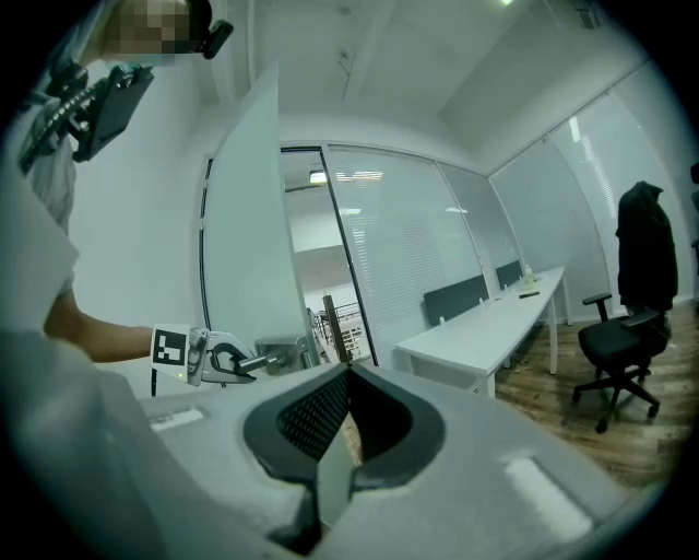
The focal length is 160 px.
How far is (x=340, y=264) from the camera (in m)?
3.438

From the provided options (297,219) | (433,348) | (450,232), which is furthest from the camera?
(297,219)

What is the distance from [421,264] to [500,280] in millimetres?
1050

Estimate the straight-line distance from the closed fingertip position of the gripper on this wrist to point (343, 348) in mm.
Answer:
2665

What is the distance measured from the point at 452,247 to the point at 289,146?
1.538 metres

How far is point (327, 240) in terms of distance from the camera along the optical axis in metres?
2.905

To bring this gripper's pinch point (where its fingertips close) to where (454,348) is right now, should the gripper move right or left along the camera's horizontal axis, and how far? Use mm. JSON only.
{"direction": "right", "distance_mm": 465}

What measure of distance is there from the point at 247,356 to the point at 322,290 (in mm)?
3008

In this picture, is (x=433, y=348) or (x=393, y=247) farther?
(x=393, y=247)

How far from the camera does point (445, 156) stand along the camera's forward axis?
5.083 ft

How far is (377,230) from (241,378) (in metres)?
1.054

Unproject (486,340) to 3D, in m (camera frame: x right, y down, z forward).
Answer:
(0.585, 0.266, 0.576)

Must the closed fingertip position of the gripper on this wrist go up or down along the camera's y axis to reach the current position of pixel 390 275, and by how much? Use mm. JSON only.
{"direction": "up", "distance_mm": 82}

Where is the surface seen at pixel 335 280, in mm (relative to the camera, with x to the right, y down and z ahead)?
(-330, 21, 3355)

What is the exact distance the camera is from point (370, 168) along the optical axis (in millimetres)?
1186

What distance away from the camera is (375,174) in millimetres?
1183

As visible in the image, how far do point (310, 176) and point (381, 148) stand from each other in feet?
3.997

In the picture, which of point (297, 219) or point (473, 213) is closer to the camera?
point (473, 213)

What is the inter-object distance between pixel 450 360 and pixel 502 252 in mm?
1785

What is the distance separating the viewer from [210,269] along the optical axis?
734 mm

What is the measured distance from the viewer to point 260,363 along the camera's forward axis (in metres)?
0.271

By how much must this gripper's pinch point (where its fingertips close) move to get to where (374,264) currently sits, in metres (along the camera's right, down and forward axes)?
(0.146, -0.150, 0.920)

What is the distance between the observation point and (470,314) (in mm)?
1031

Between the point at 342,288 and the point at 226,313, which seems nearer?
the point at 226,313

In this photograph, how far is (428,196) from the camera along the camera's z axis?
4.283 ft

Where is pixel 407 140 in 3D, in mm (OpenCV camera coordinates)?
(600, -1492, 1411)

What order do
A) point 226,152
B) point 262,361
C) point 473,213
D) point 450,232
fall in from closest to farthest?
1. point 262,361
2. point 226,152
3. point 450,232
4. point 473,213
